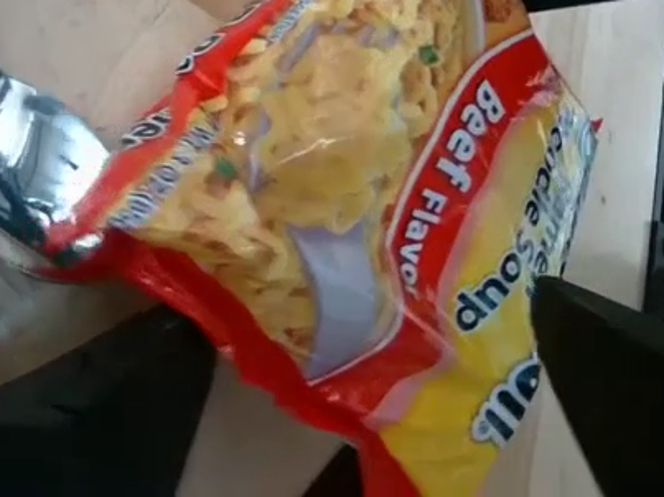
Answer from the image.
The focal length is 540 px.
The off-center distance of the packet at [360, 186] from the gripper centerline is 0.005 meters to the left.
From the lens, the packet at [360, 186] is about 0.093 meters away.
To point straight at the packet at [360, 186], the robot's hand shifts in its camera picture up.
